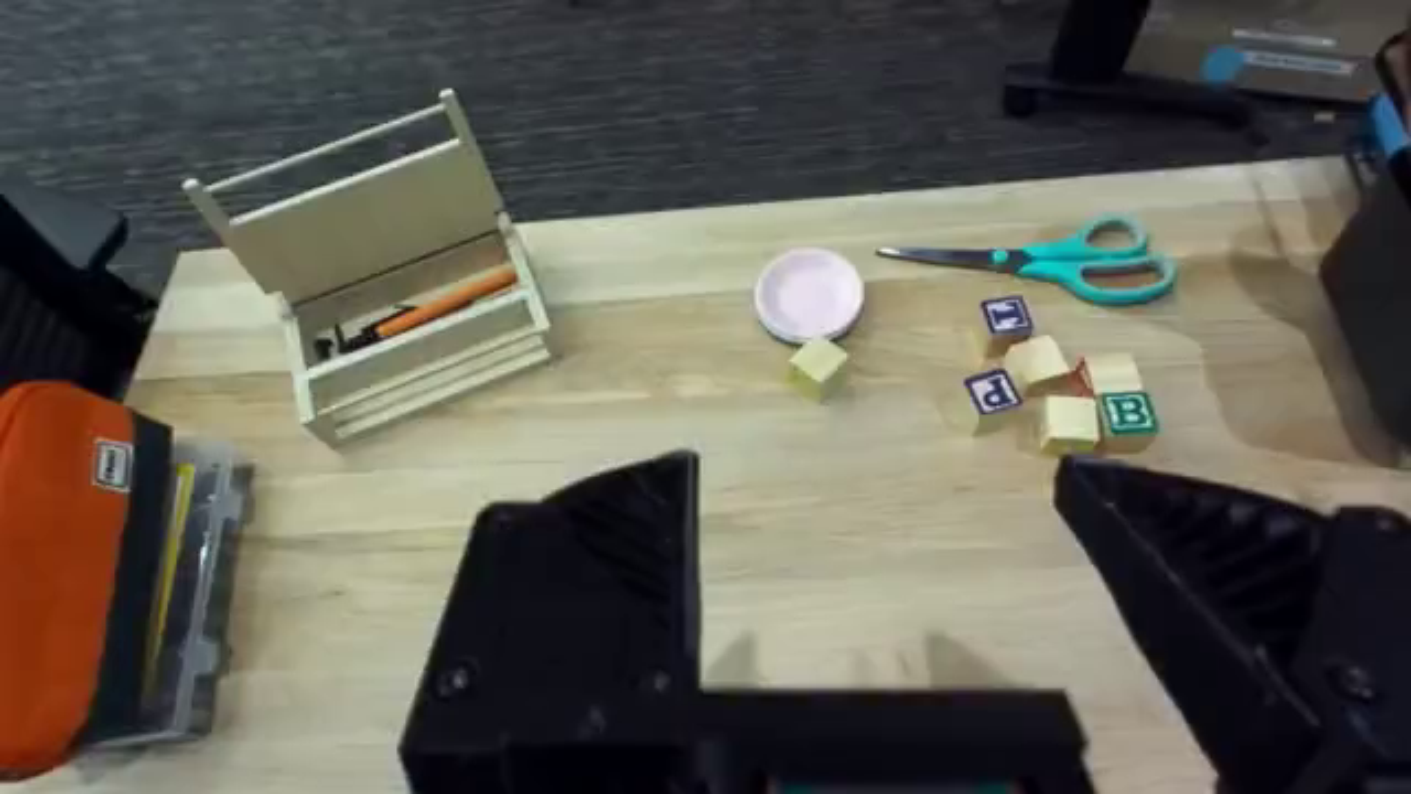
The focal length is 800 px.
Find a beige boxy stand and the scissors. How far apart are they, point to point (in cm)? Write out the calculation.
Beige boxy stand: pixel (393, 232), depth: about 60.3 cm
Scissors: pixel (1065, 261), depth: about 59.6 cm
Gap across the image: about 50.3 cm
Depth gap = 60.3 - 59.6 = 0.7 cm
Straight-line distance = sqrt(gap across the image^2 + depth gap^2) = sqrt(50.3^2 + 0.7^2) = 50.3 cm
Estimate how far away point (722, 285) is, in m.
0.64
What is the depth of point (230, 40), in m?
2.44
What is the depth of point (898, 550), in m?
0.52
